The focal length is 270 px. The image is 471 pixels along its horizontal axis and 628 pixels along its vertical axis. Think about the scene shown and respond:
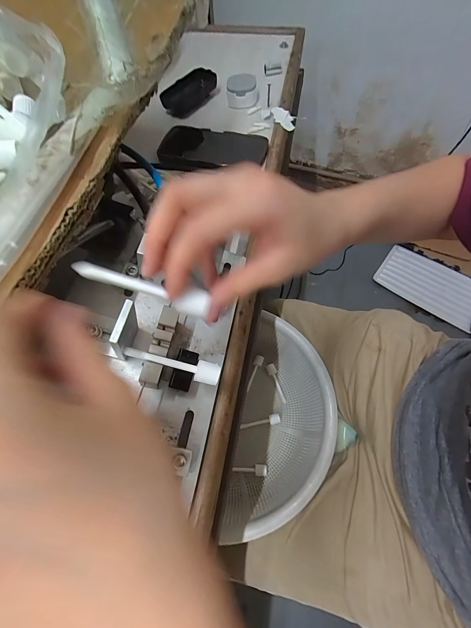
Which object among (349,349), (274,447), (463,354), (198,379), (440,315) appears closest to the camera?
(198,379)

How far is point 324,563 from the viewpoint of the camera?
317mm

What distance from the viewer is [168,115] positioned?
1.682ft

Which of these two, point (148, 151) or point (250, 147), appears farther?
point (148, 151)

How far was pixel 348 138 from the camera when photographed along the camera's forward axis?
1.25 metres

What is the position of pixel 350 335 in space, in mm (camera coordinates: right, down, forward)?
(186, 36, 431)

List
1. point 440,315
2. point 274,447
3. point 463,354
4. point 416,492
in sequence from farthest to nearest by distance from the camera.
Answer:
point 440,315, point 274,447, point 463,354, point 416,492

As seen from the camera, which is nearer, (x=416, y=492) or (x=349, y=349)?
(x=416, y=492)

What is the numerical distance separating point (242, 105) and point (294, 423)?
1.966 feet

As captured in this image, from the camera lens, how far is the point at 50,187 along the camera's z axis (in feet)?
0.62

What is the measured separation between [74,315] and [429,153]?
1.44 metres

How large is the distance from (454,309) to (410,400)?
3.365 ft

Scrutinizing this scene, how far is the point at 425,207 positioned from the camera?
236 mm

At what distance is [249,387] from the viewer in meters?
0.56

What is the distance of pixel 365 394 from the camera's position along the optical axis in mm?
396

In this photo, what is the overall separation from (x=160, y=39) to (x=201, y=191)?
24.6cm

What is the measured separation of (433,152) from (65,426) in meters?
1.47

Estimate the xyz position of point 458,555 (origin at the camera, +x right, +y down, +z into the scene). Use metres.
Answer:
(0.212, 0.230, 0.242)

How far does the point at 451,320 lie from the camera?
1.07 meters

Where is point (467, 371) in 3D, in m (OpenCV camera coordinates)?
(0.260, 0.066, 0.295)

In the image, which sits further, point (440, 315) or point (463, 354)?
point (440, 315)

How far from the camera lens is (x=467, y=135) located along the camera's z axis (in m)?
0.74

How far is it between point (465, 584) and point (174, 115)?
2.473 feet
